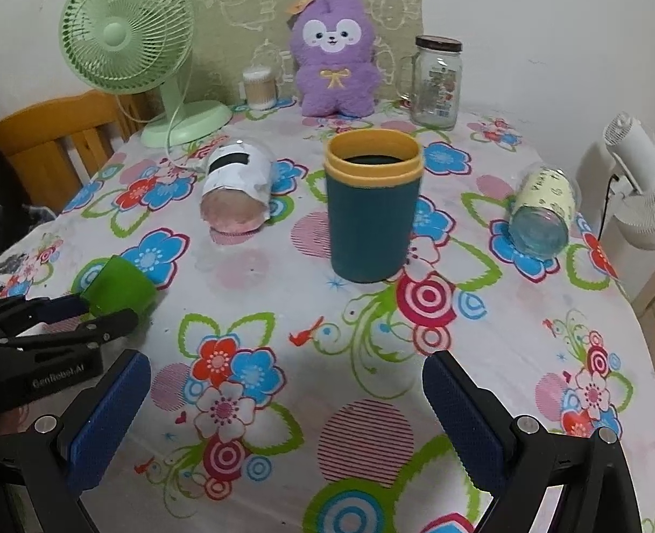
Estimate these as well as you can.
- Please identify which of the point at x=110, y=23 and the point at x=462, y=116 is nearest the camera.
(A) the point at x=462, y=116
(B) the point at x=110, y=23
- (B) the point at x=110, y=23
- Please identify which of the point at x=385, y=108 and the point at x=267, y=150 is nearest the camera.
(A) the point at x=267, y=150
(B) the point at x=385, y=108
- (A) the point at x=267, y=150
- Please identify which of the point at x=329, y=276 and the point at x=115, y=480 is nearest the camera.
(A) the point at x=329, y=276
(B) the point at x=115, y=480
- (B) the point at x=115, y=480
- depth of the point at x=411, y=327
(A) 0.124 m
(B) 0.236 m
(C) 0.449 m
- (B) 0.236 m
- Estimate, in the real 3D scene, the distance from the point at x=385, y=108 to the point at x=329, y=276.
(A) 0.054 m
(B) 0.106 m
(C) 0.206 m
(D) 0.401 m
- (D) 0.401 m
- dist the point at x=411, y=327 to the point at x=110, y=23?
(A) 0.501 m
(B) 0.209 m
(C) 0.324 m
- (A) 0.501 m
